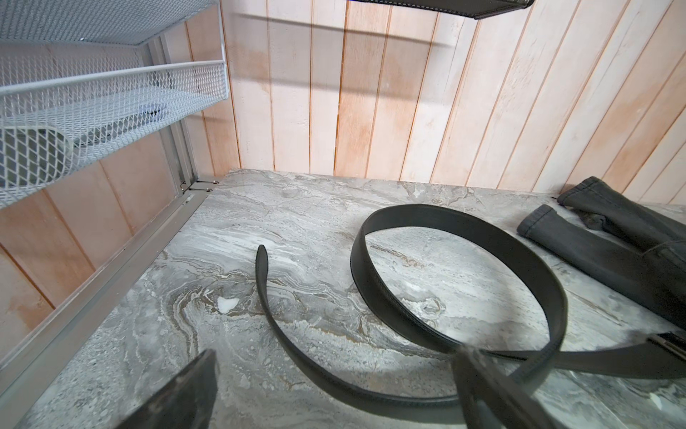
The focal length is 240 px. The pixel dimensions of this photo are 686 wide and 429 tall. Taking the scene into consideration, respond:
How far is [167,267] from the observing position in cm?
26.3

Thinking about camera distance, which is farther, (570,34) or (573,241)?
(570,34)

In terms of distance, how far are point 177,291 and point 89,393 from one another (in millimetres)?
88

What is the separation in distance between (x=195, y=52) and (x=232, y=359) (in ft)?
1.332

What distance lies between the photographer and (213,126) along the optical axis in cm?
41.9

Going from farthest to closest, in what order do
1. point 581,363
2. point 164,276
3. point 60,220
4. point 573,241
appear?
point 573,241, point 60,220, point 164,276, point 581,363

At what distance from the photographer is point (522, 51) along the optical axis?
14.83 inches

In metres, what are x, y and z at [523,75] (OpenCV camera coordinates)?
(0.307, -0.221, 0.394)

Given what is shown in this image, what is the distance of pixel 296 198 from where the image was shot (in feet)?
1.290

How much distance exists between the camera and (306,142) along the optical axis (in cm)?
43.9

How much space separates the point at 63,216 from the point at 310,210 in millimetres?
294

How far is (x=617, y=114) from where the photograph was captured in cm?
42.5

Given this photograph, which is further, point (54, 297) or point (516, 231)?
point (516, 231)

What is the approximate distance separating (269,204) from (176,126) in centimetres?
21.9

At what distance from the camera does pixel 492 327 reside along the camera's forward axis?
23.9 cm

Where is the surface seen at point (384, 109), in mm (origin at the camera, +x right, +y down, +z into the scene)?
(83, -178, 415)

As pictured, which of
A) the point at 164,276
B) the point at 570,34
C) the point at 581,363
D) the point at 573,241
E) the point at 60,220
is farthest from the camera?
the point at 570,34

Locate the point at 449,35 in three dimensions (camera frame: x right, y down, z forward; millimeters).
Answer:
(171, -261, 363)

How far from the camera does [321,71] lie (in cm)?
38.4

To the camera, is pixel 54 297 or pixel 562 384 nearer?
pixel 562 384

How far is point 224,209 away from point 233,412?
0.250 meters

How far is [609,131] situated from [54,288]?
2.817 ft

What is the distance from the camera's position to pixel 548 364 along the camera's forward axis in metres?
0.172
